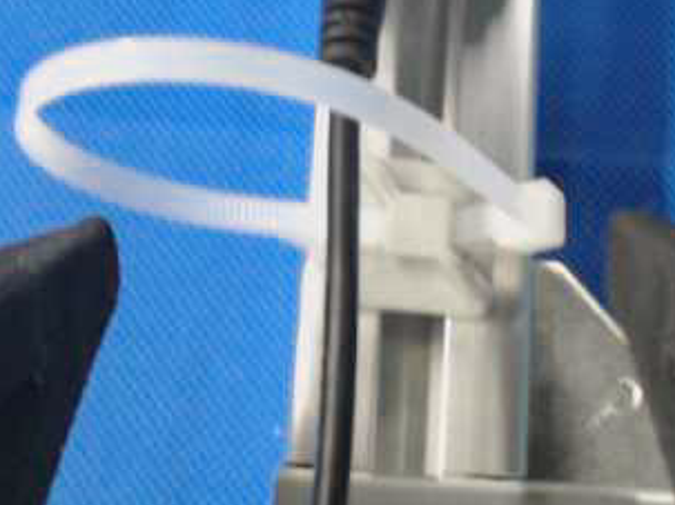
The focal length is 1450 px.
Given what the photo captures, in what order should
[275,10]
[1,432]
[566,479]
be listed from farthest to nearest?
[275,10], [566,479], [1,432]

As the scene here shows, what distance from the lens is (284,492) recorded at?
176 mm

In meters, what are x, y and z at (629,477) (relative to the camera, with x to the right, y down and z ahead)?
(0.036, 0.028, 0.178)

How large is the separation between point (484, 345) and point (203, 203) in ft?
0.127

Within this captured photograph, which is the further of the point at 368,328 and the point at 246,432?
the point at 246,432

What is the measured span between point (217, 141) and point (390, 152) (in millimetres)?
43

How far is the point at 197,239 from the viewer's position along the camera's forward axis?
215 mm

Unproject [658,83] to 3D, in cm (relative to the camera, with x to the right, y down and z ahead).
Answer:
(5.0, -2.6, 22.2)

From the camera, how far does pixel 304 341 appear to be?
0.184 meters

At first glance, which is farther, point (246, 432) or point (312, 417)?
point (246, 432)

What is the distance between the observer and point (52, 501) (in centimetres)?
20.4

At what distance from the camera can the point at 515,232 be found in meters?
0.174

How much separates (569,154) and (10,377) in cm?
11.8

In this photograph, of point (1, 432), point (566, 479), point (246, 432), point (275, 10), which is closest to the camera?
point (1, 432)

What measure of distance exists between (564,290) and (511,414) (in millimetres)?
19

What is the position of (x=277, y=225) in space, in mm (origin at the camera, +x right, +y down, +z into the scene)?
(-7, -3, 179)

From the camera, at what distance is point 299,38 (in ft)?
0.745

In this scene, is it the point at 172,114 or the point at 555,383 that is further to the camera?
the point at 172,114

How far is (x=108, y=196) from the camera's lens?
0.559 feet

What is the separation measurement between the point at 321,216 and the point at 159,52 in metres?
0.047

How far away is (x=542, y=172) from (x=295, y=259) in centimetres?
3.9

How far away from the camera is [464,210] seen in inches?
7.03

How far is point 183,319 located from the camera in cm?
21.2
